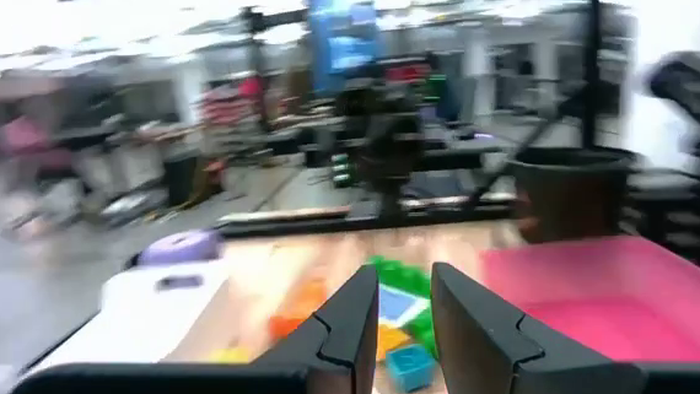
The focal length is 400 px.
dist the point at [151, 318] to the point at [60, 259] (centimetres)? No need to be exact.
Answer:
358 cm
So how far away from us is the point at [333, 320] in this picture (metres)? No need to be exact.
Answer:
0.07 m
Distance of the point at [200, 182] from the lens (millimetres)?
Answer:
4029 mm
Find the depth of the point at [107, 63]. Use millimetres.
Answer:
3949 mm
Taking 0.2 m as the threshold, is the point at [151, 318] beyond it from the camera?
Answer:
yes
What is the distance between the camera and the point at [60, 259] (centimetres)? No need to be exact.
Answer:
324 cm
